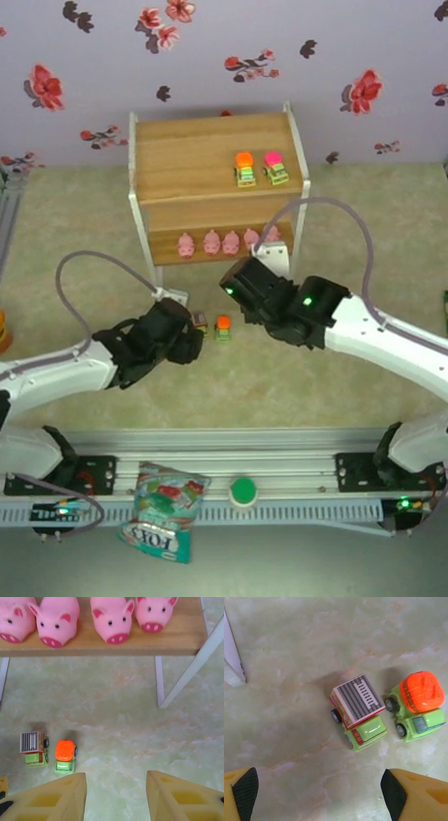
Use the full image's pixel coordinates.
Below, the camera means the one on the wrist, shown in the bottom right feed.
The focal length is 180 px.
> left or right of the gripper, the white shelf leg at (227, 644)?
left
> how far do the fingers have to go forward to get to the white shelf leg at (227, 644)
4.2 in
